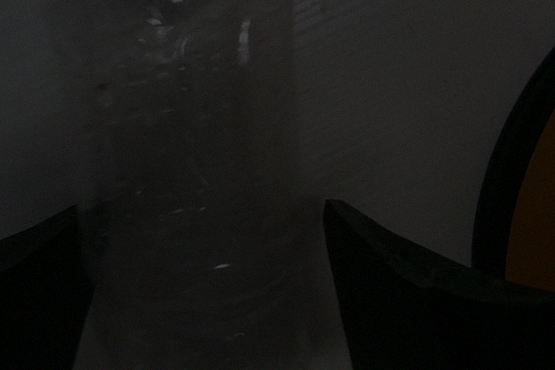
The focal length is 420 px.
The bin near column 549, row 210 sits 12.7 cm from the gripper's fingertips.
